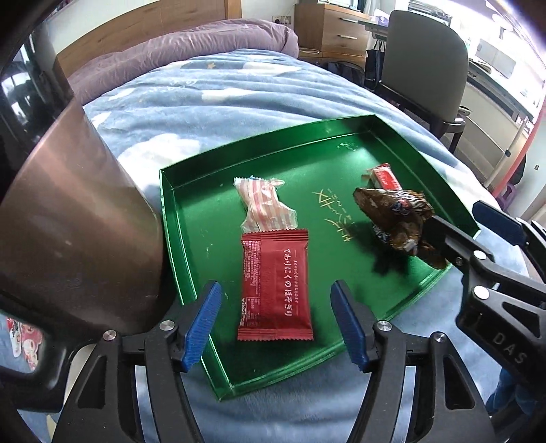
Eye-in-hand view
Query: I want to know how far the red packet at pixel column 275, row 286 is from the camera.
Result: 0.153 m.
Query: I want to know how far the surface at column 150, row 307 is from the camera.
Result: 0.136 m.
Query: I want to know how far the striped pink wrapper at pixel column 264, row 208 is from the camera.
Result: 0.178 m.
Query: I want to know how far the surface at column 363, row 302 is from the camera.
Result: 0.153 m.
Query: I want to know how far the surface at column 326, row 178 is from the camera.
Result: 0.223 m.
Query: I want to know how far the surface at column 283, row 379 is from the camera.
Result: 0.116 m.
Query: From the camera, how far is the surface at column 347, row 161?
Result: 0.238 m.
